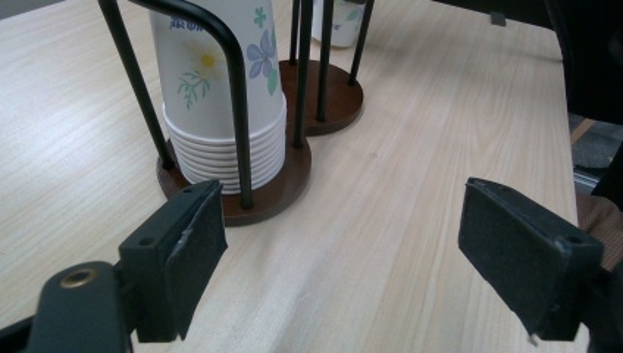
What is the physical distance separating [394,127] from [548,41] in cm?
32.2

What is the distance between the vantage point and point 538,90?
1.119 feet

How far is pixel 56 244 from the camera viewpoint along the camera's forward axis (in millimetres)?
184

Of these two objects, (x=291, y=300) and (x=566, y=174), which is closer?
(x=291, y=300)

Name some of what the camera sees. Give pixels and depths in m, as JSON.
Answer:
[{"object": "paper cups", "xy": [221, 81], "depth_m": 0.148}, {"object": "cup holder", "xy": [290, 172], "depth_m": 0.220}]

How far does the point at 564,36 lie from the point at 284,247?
452 mm

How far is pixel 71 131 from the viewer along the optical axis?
247 mm

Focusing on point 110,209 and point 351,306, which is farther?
point 110,209

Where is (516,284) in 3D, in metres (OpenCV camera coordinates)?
(0.048, 0.025, 0.074)

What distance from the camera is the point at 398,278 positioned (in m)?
0.18

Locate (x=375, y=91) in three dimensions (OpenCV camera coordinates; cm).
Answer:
(6.3, -8.4, 31.5)

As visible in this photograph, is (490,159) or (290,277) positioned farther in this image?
(490,159)

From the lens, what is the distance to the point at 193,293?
0.08 metres

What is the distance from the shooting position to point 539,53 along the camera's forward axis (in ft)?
1.33

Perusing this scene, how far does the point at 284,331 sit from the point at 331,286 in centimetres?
3.5

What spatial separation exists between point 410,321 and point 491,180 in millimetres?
137

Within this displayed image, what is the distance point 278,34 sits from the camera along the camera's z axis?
1.266 ft

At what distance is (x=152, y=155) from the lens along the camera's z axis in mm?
237
